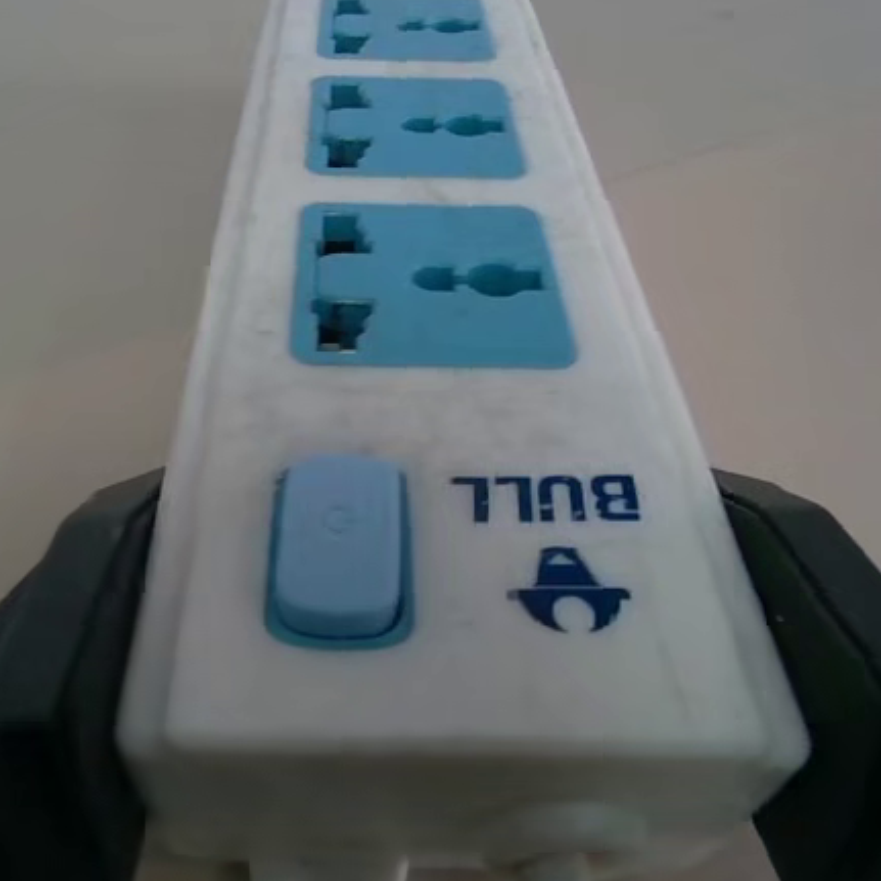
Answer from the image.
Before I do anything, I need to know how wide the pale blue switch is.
To fit around the pale blue switch, the fingers should spread 0.5 inches.

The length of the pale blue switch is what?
In the real world, the longest dimension of the pale blue switch is about 0.7 inches.

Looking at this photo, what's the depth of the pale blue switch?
The pale blue switch is at a depth of 2.6 inches.

